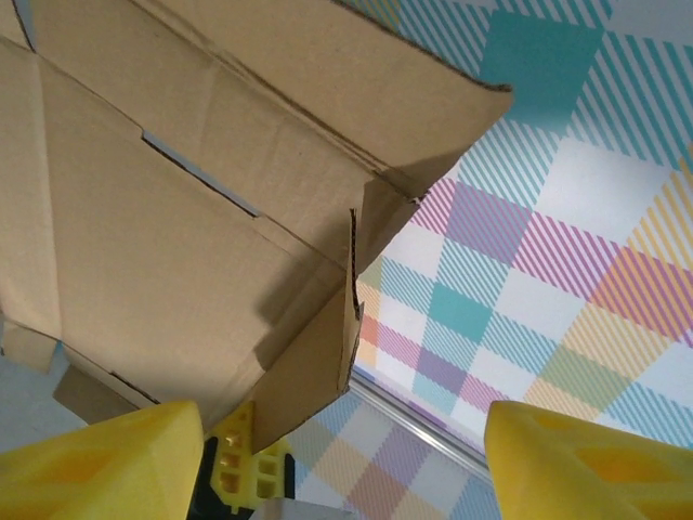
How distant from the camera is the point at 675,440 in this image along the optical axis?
0.52m

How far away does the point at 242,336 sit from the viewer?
0.862 ft

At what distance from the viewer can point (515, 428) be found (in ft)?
0.26

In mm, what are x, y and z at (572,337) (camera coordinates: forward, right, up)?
(515, 283, -93)

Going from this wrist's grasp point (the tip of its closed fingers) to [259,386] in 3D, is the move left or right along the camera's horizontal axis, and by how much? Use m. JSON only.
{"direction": "left", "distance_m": 0.050}

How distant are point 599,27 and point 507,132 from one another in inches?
4.37

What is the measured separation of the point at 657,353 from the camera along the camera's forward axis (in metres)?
0.46

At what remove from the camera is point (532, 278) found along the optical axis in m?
0.50

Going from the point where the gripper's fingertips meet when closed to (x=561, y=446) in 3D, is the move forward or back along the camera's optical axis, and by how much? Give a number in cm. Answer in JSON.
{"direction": "back", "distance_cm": 2.2}

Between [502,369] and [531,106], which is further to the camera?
[502,369]

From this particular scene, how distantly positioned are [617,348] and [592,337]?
0.088ft

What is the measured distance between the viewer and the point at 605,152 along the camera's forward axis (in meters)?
0.36

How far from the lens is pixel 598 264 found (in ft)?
1.42

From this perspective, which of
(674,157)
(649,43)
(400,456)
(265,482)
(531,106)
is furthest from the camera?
(400,456)

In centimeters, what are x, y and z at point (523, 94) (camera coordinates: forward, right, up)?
(37.4, 16.2, 14.8)

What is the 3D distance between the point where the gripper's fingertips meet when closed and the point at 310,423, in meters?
0.90

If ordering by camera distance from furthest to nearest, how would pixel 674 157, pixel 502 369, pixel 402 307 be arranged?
1. pixel 402 307
2. pixel 502 369
3. pixel 674 157

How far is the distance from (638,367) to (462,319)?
217 mm

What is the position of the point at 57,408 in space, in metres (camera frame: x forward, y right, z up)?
(0.480, -0.322, -0.168)

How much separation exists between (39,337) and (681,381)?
0.66m

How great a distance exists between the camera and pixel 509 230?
1.554 feet

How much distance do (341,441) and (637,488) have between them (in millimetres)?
912

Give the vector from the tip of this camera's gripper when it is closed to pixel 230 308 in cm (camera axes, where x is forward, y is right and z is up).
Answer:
(15.6, -6.5, 0.8)

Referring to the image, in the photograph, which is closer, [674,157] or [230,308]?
[230,308]

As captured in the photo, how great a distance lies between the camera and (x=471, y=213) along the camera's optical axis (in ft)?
1.61

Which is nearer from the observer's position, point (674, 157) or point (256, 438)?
point (256, 438)

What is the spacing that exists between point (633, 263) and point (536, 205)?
0.347ft
